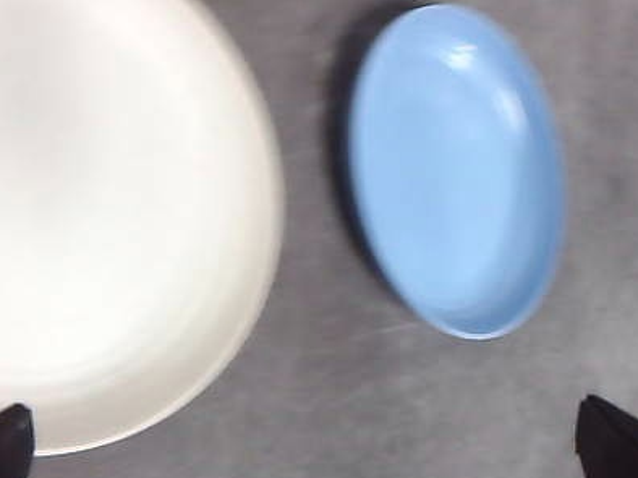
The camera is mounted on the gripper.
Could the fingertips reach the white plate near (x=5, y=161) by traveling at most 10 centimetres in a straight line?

no

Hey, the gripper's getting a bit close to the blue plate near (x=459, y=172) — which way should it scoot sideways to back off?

left

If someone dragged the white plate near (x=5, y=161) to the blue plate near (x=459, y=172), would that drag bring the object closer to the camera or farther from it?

farther

